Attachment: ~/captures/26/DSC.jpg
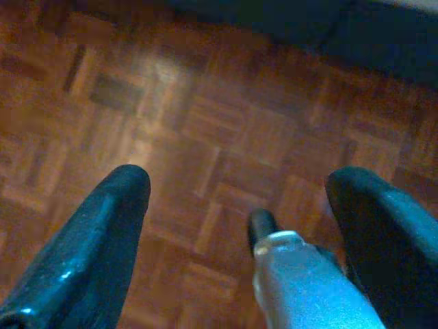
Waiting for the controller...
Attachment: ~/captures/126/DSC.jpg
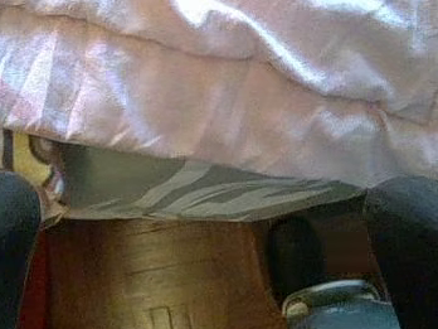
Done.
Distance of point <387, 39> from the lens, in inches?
9.1 inches
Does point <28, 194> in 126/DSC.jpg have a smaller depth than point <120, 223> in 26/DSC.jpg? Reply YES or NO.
NO
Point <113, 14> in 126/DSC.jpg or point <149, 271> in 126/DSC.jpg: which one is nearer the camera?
point <113, 14> in 126/DSC.jpg
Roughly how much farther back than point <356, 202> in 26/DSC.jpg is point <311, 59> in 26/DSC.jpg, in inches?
23.0 inches
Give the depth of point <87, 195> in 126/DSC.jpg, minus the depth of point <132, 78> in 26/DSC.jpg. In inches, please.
-15.8 inches
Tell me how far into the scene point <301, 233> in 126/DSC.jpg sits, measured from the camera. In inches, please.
26.1 inches
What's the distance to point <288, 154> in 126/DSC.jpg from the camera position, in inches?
10.4 inches
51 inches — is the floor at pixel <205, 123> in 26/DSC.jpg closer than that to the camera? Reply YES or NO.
YES
